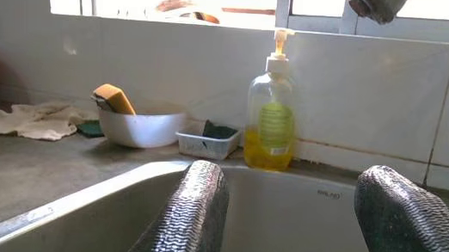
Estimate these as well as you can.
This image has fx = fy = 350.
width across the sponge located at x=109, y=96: 33 millimeters
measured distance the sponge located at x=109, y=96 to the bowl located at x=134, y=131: 56 millimeters
